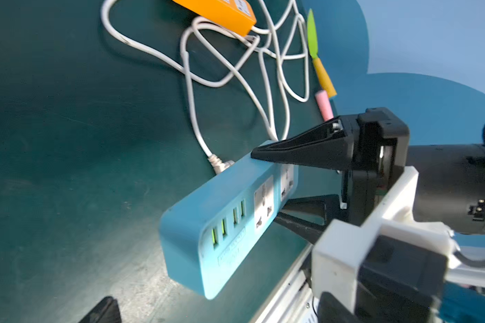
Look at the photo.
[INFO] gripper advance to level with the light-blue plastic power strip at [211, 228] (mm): 38
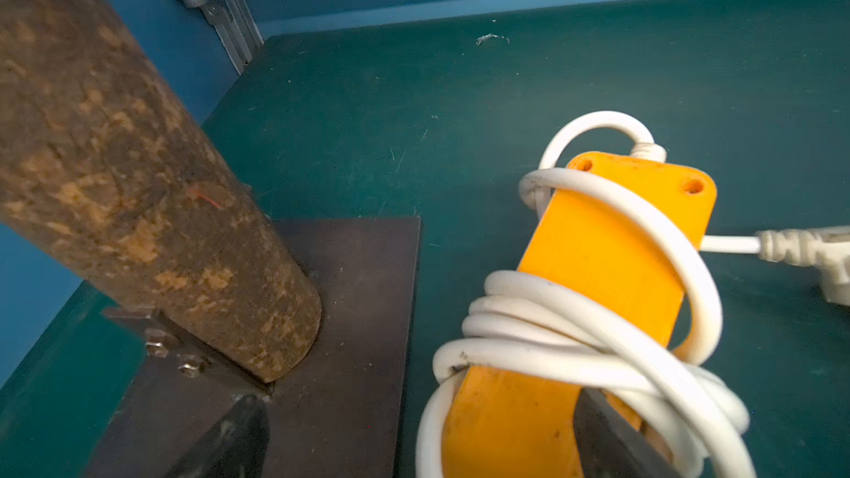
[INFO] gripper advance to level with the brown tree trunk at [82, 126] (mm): 21
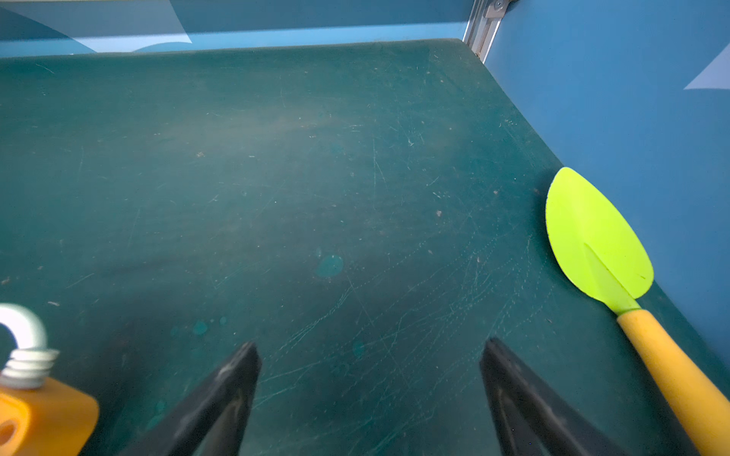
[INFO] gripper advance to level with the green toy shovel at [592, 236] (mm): 119
